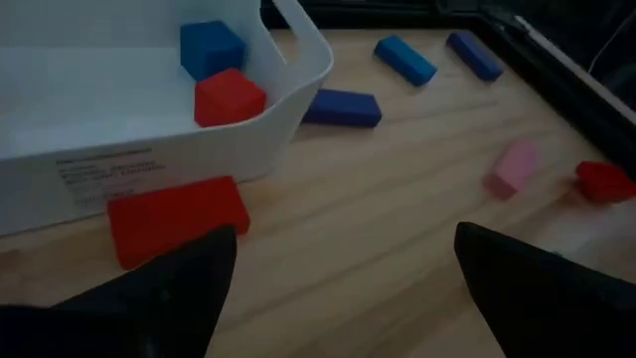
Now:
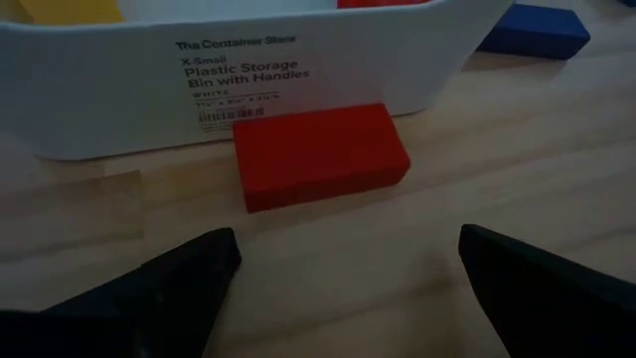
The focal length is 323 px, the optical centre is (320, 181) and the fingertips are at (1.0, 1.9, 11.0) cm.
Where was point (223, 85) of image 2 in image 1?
[95, 180]
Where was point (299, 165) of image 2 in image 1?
[163, 229]
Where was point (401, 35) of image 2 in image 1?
[229, 139]
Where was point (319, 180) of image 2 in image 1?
[179, 239]
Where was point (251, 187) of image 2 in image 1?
[124, 251]
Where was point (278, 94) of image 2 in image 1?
[143, 180]
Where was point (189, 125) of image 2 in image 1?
[69, 207]
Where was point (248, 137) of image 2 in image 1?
[121, 213]
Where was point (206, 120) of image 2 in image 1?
[83, 202]
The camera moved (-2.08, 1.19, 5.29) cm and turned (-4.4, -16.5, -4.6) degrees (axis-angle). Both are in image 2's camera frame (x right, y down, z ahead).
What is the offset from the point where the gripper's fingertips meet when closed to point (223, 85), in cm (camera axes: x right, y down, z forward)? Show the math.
Match in image 1: (95, 180)
Lens distortion: small
With the camera's turn undone = (95, 180) rotated by (4.4, 16.5, 4.6) degrees = (214, 145)
Disparity in y = 145 - 85 = 60 px
Pixels from centre = 145 - 181 = -36 px
Depth = (focal length · move down - pixels from centre · move ahead) / disparity = (323 · 1.19 - (-36) · 5.29) / 60 = (384.37 - (-190.44)) / 60 = 574.81 / 60 = 9.6 cm
Right of the camera = (x - centre x) · depth / focal length = (223 - 320) · 9.6 / 323 = -2.9 cm
Down from the camera = (y - centre y) · depth / focal length = (85 - 181) · 9.6 / 323 = -2.9 cm
From the fingertips = (right, down, depth) - fingertips = (-2.9, -2.9, 9.6) - (1.0, 1.9, 11.0) = (-3.9, -4.8, -1.4) cm
Is that point where the fingertips would close? no
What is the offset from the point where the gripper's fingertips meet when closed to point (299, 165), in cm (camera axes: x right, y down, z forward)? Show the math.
Match in image 1: (163, 229)
Lens distortion: small
With the camera's turn undone = (163, 229) rotated by (4.4, 16.5, 4.6) degrees = (265, 193)
Disparity in x = 265 - 299 = -34 px
Pixels from centre = 265 - 320 = -55 px
Depth = (focal length · move right - pixels from centre · move ahead) / disparity = (323 · (-2.08) - (-55) · 5.29) / (-34) = (-671.84 - (-290.95)) / (-34) = -380.89 / (-34) = 11.2 cm
Right of the camera = (x - centre x) · depth / focal length = (299 - 320) · 11.2 / 323 = -0.7 cm
Down from the camera = (y - centre y) · depth / focal length = (165 - 181) · 11.2 / 323 = -0.6 cm
From the fingertips = (right, down, depth) - fingertips = (-0.7, -0.6, 11.2) - (1.0, 1.9, 11.0) = (-1.7, -2.5, 0.2) cm
Is that point where the fingertips would close? no
